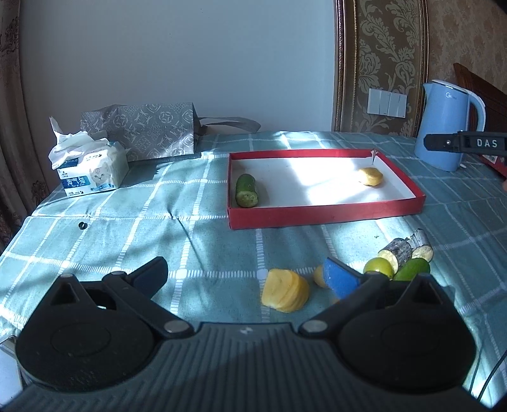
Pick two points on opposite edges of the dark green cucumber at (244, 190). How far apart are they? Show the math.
Real size: about 2.9 cm
Endpoints: (235, 191), (255, 189)
Apparent size = sqrt((255 - 235)^2 + (191 - 189)^2) = 20 px
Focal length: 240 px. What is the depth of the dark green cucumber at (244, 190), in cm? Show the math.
Depth = focal length * real size / apparent size = 240 * 2.9 / 20 = 34.8 cm
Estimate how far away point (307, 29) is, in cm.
60.7
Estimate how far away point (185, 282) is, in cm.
23.9
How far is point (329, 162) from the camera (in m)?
0.448
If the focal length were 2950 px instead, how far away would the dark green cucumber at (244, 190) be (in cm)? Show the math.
Depth = focal length * real size / apparent size = 2950 * 2.9 / 20 = 427.8 cm
